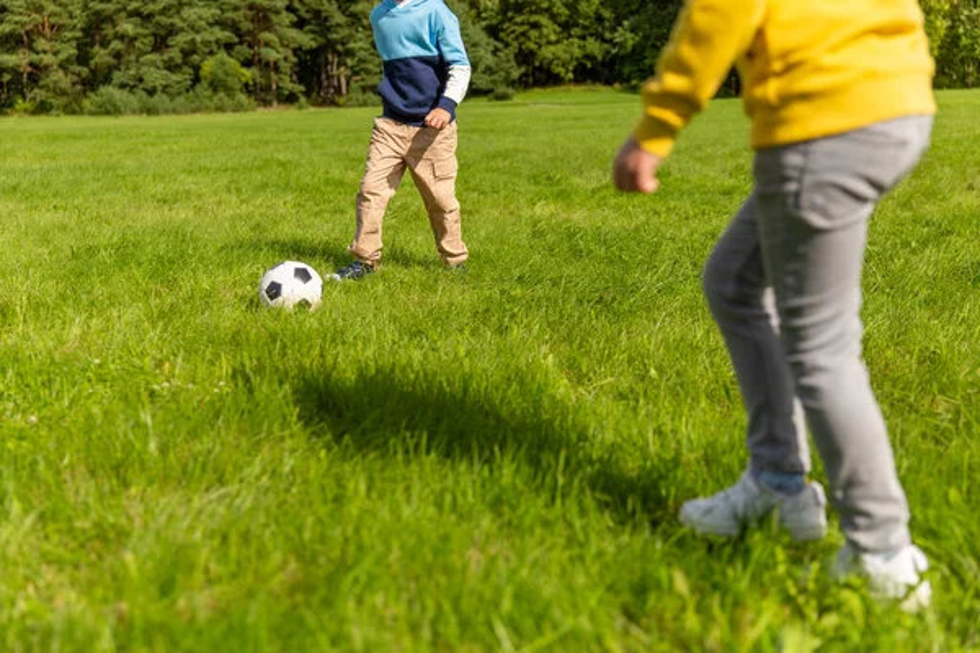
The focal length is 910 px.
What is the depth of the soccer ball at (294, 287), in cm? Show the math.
Edges: (258, 286), (322, 286)
True size ≈ 32.2 cm
Size in the image = 322 − 258 = 64 px
Distance = focal length × true size ÷ size in the image = 910 × 32.2 ÷ 64 = 457.8 cm
